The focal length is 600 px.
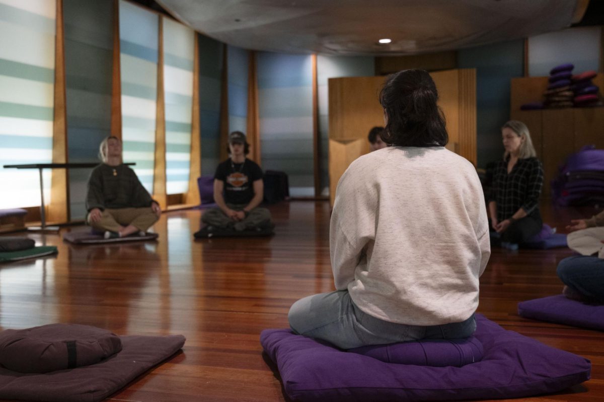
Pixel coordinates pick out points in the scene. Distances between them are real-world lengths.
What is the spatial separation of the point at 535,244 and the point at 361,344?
3.23m

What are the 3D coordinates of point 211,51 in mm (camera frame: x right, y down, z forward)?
(-1520, -2520, 10062)

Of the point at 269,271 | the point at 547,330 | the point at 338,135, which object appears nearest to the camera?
the point at 547,330

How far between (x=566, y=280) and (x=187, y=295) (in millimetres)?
1929

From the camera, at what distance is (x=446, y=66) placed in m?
10.7

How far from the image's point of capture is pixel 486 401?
1.81 m

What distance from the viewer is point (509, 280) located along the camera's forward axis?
3.56m

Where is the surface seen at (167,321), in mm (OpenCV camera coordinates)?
(-619, 554, 2758)

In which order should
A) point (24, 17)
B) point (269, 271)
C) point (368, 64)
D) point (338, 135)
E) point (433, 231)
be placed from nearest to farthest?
point (433, 231) < point (269, 271) < point (24, 17) < point (338, 135) < point (368, 64)

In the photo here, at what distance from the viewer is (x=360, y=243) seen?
72.0 inches

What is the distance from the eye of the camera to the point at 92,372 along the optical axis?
1.97m

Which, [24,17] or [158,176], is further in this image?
[158,176]

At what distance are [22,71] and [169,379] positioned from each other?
5466 millimetres

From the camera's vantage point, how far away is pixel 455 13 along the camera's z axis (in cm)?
721

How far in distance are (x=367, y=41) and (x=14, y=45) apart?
4658mm

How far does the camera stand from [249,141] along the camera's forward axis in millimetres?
11320

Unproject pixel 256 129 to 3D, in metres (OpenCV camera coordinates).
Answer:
(-0.86, -1.36, 11.33)

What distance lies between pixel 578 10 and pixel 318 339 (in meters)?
7.08

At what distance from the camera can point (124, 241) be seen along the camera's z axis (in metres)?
5.51

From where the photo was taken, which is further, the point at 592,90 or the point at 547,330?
the point at 592,90

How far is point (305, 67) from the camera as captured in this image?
36.3 feet

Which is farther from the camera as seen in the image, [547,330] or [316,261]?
[316,261]

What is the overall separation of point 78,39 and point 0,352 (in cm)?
577
